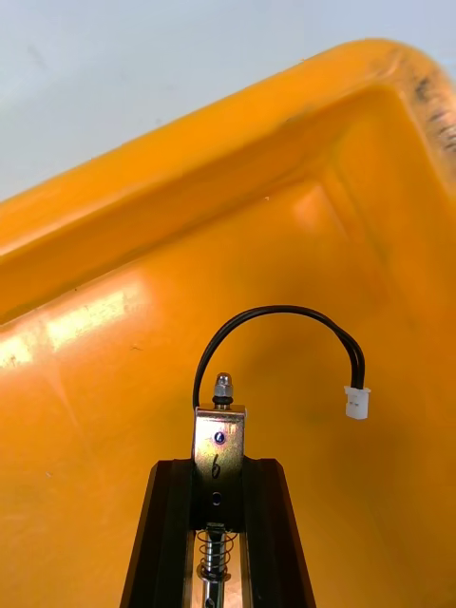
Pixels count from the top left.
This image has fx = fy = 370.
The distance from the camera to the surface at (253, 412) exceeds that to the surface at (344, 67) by 6.3 centimeters.
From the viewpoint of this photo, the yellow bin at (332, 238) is 17.9 centimeters away.
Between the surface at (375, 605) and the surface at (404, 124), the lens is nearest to the surface at (404, 124).
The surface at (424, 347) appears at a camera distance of 16.5 centimeters.
